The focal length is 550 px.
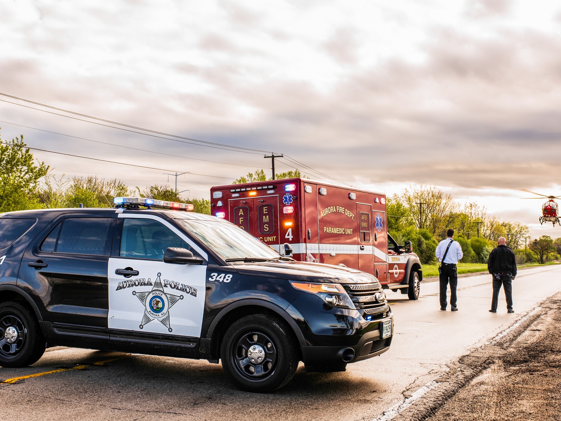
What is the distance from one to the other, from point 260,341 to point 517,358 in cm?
379

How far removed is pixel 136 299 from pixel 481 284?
2084 cm

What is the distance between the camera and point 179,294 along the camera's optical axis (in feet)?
18.8

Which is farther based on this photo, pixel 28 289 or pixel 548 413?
pixel 28 289

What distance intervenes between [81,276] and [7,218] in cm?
173

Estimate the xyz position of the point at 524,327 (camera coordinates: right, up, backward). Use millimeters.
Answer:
(4445, -2142, -10113)

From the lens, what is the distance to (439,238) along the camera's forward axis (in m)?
72.4

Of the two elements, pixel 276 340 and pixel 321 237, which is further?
pixel 321 237

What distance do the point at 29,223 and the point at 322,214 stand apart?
6671 mm

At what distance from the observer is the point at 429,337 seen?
899 centimetres

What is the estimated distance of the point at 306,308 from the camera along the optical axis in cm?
529

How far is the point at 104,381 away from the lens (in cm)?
594

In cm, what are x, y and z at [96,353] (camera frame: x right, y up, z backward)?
(-255, -198, -761)

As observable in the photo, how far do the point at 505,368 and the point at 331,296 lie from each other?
8.89 ft

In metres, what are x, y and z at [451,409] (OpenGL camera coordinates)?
(1.51, -1.75, -4.88)

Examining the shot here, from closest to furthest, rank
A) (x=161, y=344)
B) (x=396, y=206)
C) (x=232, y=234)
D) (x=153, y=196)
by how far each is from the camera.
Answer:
1. (x=161, y=344)
2. (x=232, y=234)
3. (x=153, y=196)
4. (x=396, y=206)

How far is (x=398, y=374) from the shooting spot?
6.27 m

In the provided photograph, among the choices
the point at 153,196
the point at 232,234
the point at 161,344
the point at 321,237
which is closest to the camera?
the point at 161,344

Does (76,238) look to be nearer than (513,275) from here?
Yes

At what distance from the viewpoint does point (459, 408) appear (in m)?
4.89

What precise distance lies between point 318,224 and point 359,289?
20.9 feet

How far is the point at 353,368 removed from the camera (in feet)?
21.8

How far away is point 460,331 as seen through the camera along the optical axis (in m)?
9.59
